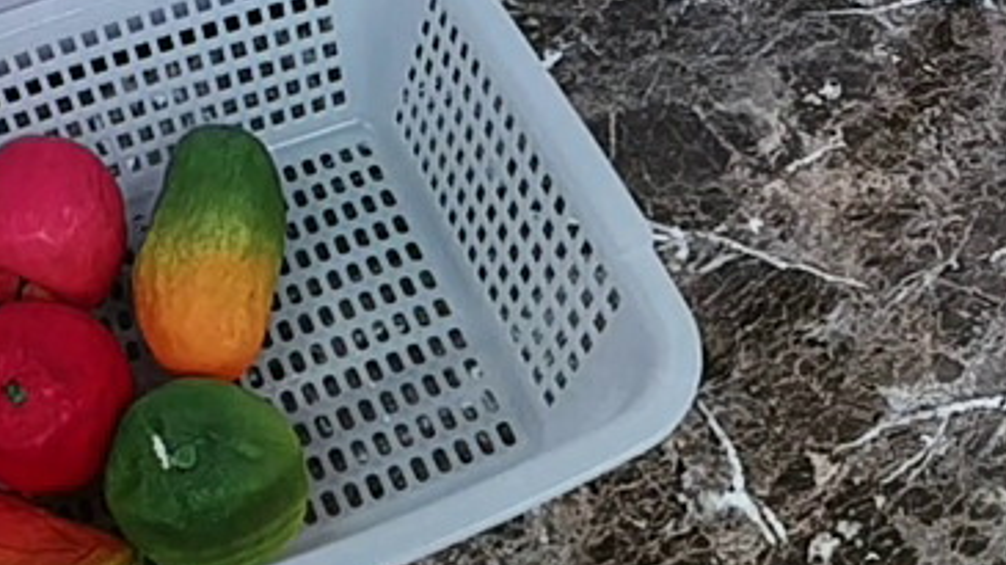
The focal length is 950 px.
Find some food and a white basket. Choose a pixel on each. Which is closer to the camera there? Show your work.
Food: at (210, 254), depth ≈ 35.2 cm
White basket: at (486, 334), depth ≈ 39.3 cm
Compare the depths: 35.2 < 39.3
Closer to the camera: food
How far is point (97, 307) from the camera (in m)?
0.391
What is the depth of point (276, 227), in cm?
37.7
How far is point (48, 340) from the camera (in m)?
0.310
